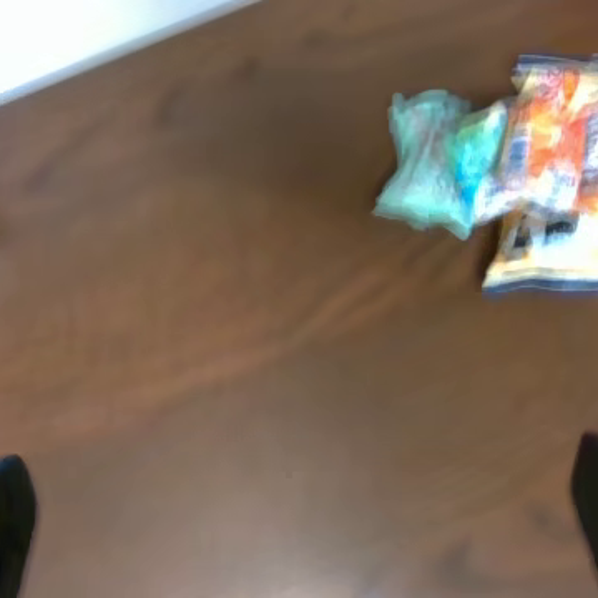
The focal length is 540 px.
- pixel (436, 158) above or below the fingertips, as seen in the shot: above
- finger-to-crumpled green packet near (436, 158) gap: 40 cm
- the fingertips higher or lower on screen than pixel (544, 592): higher
